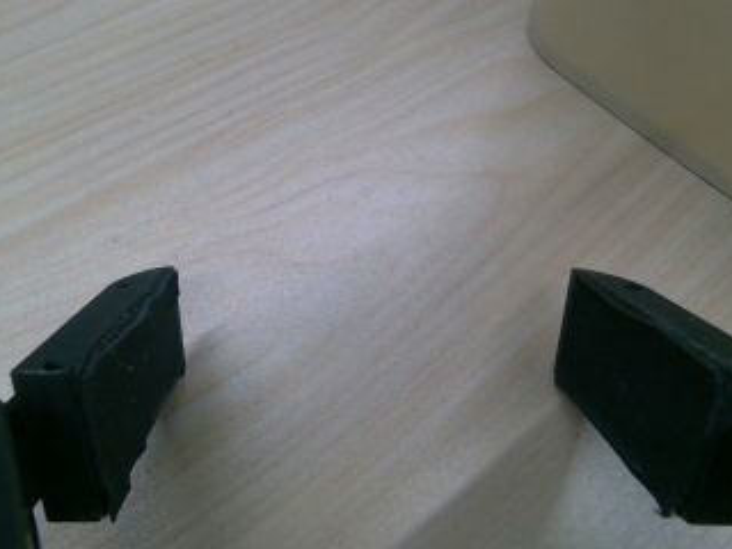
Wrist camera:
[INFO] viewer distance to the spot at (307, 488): 0.118 m
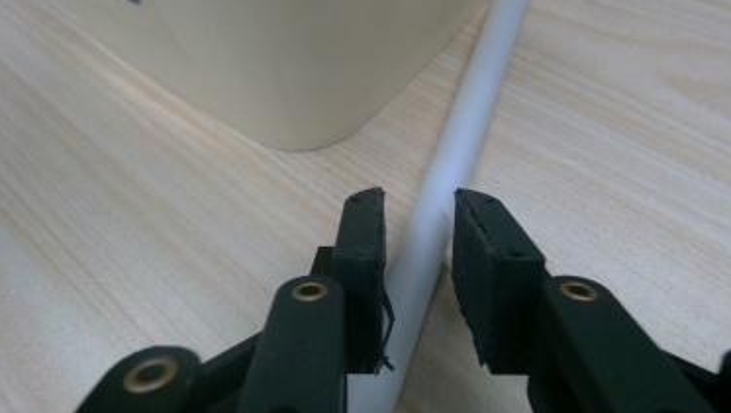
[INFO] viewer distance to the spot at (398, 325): 0.091 m
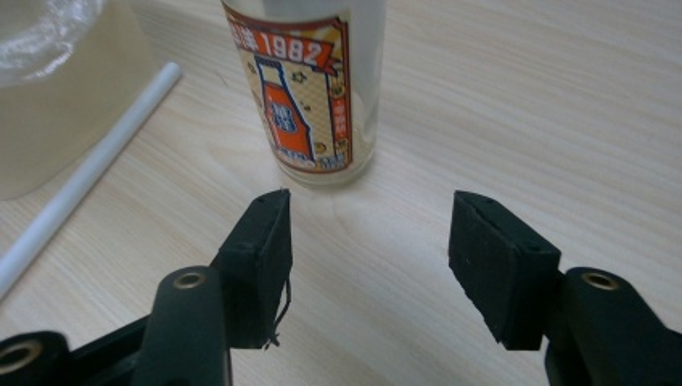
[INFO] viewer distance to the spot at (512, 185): 0.204 m
